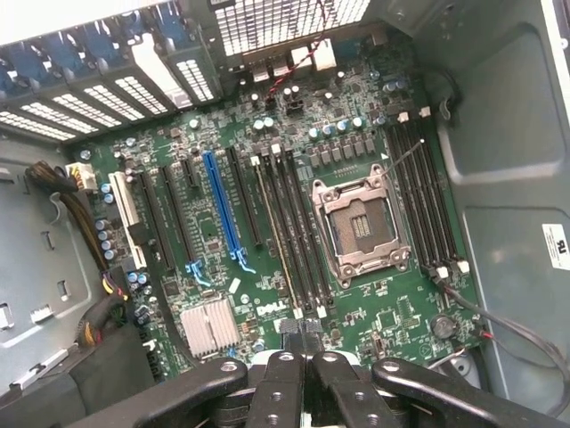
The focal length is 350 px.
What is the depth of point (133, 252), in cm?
30.4
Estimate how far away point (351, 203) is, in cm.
32.2
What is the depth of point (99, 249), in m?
0.31
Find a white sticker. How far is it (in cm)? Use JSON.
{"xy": [557, 244], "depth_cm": 22.5}
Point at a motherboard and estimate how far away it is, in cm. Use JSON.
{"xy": [297, 202], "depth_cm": 32.1}
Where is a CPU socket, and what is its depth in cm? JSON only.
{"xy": [359, 218], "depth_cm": 32.4}
